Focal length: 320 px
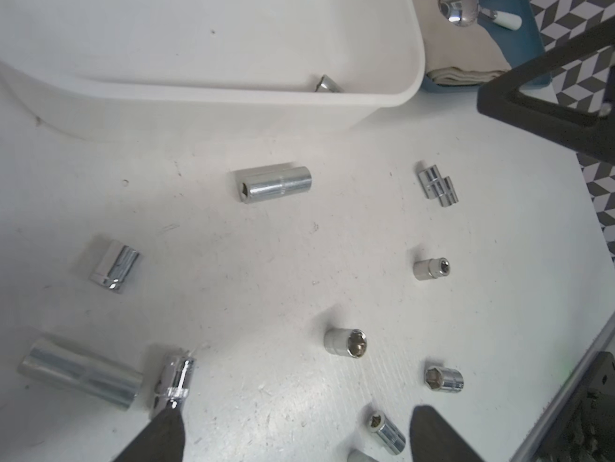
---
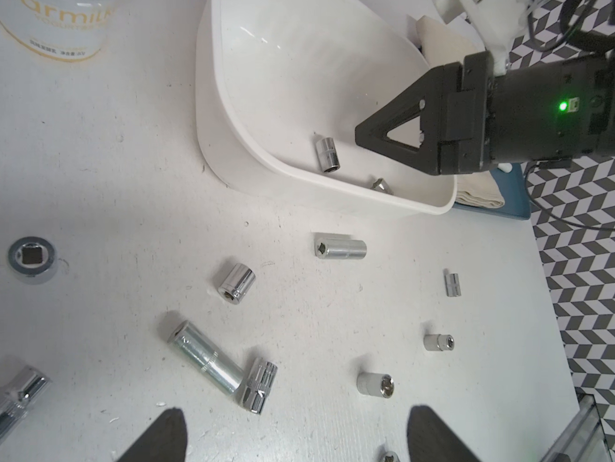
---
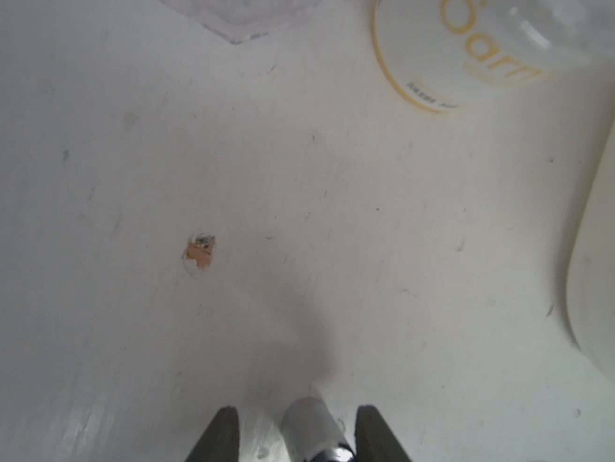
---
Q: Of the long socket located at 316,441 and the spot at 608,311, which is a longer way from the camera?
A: the spot at 608,311
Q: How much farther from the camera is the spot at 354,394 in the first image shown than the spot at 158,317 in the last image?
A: 12.3 cm
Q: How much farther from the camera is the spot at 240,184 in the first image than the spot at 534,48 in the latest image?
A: 12.1 cm
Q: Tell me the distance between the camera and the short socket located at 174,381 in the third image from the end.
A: 14.6 cm
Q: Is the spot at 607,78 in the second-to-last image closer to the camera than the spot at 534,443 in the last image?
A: no
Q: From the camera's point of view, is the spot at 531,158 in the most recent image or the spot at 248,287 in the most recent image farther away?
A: the spot at 531,158 in the most recent image
